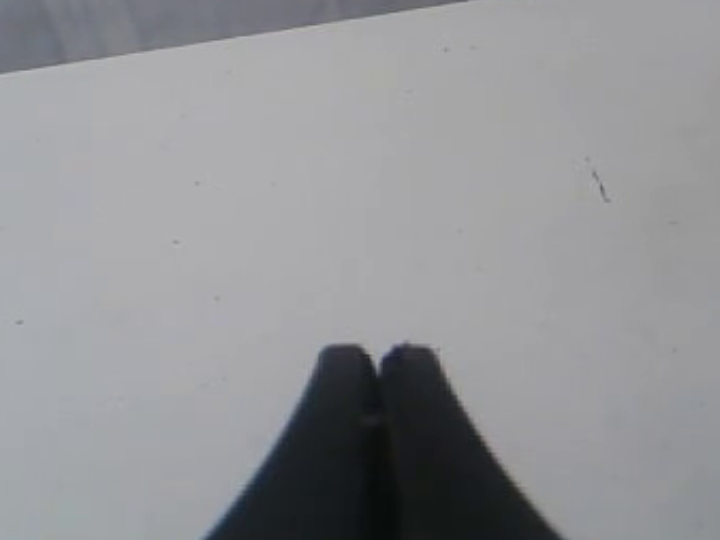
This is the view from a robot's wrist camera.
### Give an estimate of the distance between the spot at column 631, row 278 and the spot at column 317, row 39. Measure in centimeters.
approximately 35.6 cm

### Estimate the distance from the camera to the spot at column 490, row 242. Measure in centimeters.
approximately 44.5 cm

### Compared with the spot at column 633, row 380, is the spot at column 317, row 39 closer to the camera? Yes or no?
no

### Give me the depth of the spot at column 103, row 43. Measure in centimeters.
approximately 78.3 cm

### Pick the farther one: the spot at column 24, row 129 or the spot at column 631, row 278.
the spot at column 24, row 129

### So how far is the spot at column 633, row 380 from the spot at column 573, row 229? Measure in centimeters.
approximately 10.0 cm

### At what distance from the camera does the spot at column 573, row 229 appear? Measure in centimeters.
approximately 44.4 cm

